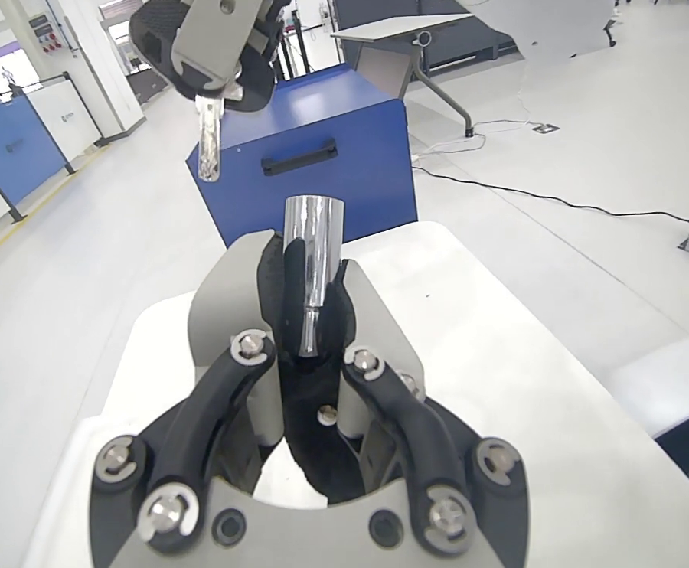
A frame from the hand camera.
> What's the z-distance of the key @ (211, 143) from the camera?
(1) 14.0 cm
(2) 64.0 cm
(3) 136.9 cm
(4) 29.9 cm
(1) 14.0 cm
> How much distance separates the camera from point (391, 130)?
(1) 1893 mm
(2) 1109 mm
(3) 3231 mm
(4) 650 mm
(4) 650 mm
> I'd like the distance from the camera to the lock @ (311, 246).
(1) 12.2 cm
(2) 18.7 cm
(1) 12.2 cm
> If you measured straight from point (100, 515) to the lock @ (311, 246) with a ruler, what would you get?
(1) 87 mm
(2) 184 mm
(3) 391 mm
(1) 87 mm
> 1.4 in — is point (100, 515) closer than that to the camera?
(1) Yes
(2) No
(2) No
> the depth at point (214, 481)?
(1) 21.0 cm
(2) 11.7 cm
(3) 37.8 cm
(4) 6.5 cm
(4) 6.5 cm
